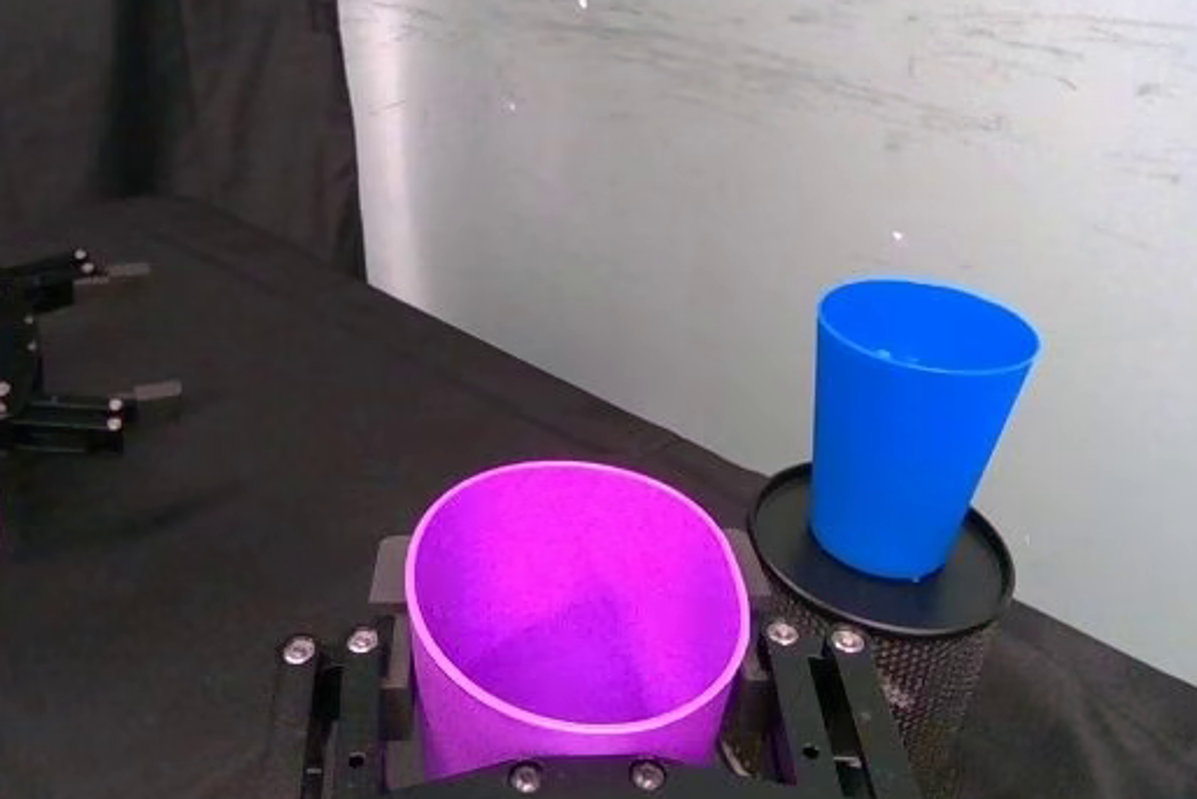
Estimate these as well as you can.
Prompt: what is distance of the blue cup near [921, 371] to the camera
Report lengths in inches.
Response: Maybe 10.0 in.

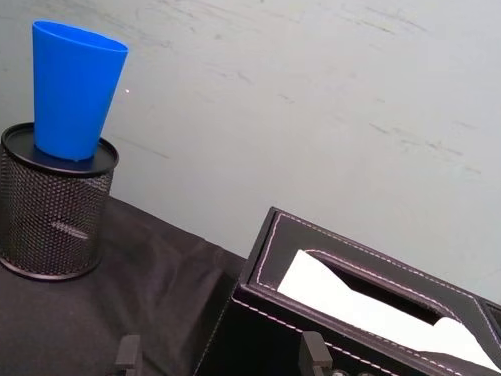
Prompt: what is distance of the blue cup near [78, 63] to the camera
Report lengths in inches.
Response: Maybe 9.5 in.

